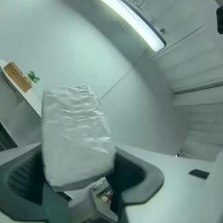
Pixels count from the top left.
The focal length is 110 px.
Question: If you measured straight from the point at <51, 184> to the tissue pack near <74, 134> with a ruler, what would you get?
1: 1.8 inches
2: 0.6 inches
3: 1.0 inches
Answer: 1

Question: Tell me the distance from the viewpoint to the tissue pack near <74, 134>.
1: 9.9 inches
2: 3.7 inches
3: 2.3 inches
4: 6.0 inches
Answer: 2

Question: which is deeper the point at <30, 105> or the point at <104, 81>
1: the point at <30, 105>
2: the point at <104, 81>
Answer: 2

Question: Of the point at <1, 30> and the point at <51, 184>, which is a longer way from the camera?
1: the point at <1, 30>
2: the point at <51, 184>
Answer: 1

Question: Is the distance from the camera to the point at <35, 68> smaller than the distance from the camera to the point at <96, 172>?
1: Yes
2: No
Answer: 2

Question: What's the distance from my viewpoint to the point at <120, 50>?
1: 23.0 inches
2: 13.6 inches
3: 38.9 inches
4: 65.8 inches
Answer: 4

